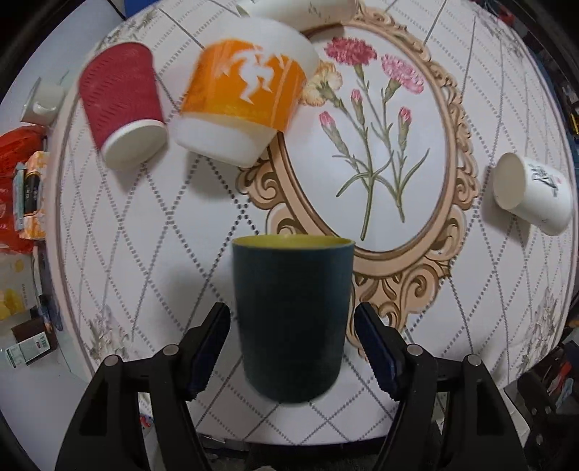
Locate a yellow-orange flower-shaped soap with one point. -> no yellow-orange flower-shaped soap in view
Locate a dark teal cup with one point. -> <291, 319>
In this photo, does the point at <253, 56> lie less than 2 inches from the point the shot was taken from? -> nope
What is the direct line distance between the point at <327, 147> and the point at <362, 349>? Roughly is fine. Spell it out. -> seven inches
